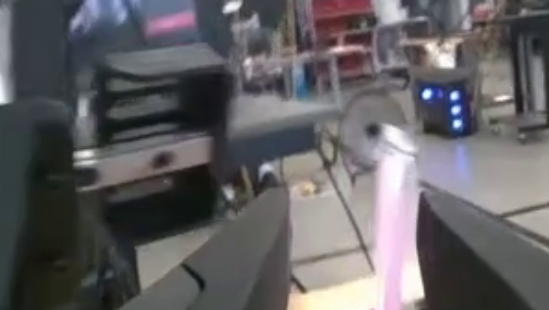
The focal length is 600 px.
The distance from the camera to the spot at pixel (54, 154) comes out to 13.7 centimetres.
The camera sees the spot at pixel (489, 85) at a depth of 533.1 centimetres.
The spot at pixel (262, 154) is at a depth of 90.6 centimetres.
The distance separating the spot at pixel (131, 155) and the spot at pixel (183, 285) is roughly 10.6 centimetres.
